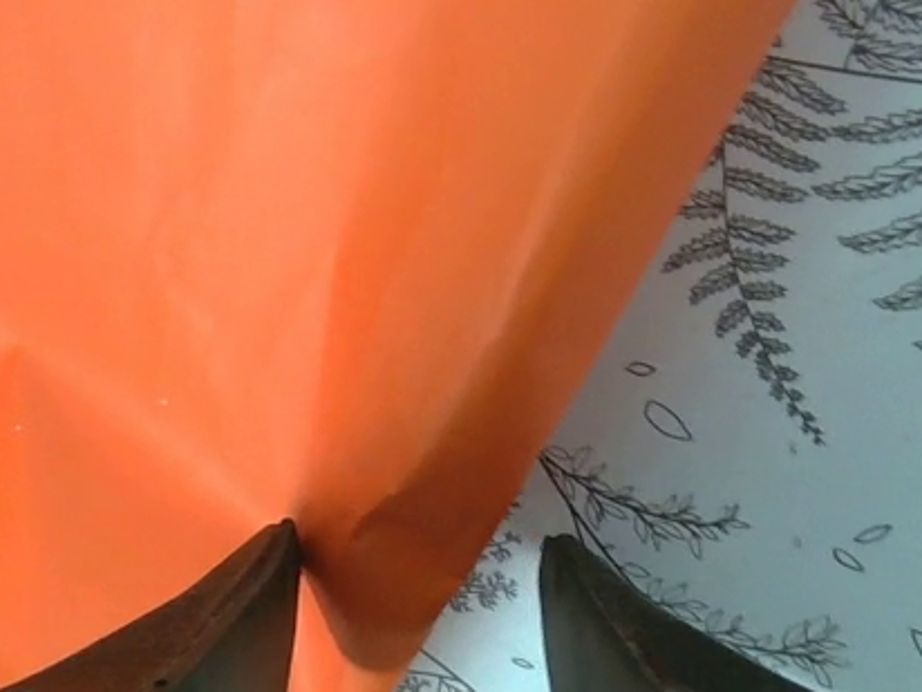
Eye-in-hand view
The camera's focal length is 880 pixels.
Prompt: How should I move, left or right, to get my gripper in line with the orange paper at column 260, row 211?
a. right b. left
Response: b. left

Prompt: Please estimate how far the orange paper lies ahead of the gripper tips along its pointing axis.
a. 8.5 centimetres b. 3.9 centimetres c. 1.8 centimetres d. 0.8 centimetres
Response: b. 3.9 centimetres

